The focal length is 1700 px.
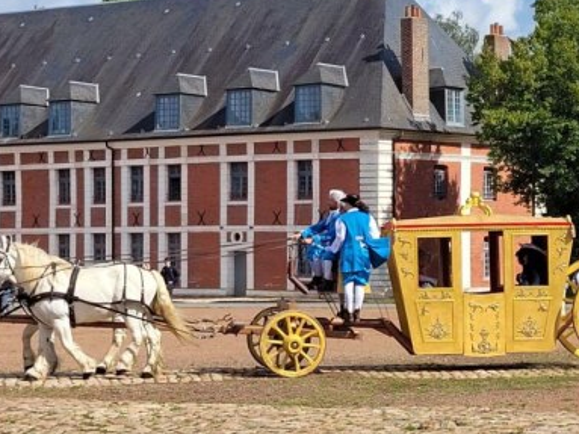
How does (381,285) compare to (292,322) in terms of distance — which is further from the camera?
(381,285)

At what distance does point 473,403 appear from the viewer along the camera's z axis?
16.5 meters

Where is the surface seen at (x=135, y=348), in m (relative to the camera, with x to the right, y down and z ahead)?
(-1.87, 1.60, 20.69)

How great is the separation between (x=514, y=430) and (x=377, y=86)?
134ft

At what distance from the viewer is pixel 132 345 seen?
68.1ft

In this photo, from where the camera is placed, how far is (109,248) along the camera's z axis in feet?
194

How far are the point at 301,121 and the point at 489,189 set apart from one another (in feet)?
24.6

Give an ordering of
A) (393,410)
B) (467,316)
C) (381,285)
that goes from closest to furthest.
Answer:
(393,410)
(467,316)
(381,285)

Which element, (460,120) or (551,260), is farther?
(460,120)

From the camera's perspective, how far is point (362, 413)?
1550 cm

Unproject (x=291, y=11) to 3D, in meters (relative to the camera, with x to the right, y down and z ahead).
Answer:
(0.05, -7.18, 59.38)

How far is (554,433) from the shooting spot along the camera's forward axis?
13658mm

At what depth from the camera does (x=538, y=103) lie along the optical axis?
51686mm

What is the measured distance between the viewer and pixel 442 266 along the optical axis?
804 inches

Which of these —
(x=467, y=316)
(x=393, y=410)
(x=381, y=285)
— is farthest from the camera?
(x=381, y=285)

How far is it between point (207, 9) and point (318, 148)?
9.74 metres

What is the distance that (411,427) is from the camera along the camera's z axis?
1431cm

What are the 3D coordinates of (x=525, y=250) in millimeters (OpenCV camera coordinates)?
(2847, 401, 20530)

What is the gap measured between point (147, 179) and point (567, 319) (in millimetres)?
38433

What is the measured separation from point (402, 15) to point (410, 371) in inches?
1457

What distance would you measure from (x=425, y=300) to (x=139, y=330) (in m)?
3.48

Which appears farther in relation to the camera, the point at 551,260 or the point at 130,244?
the point at 130,244

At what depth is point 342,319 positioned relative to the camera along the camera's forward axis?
20455 mm
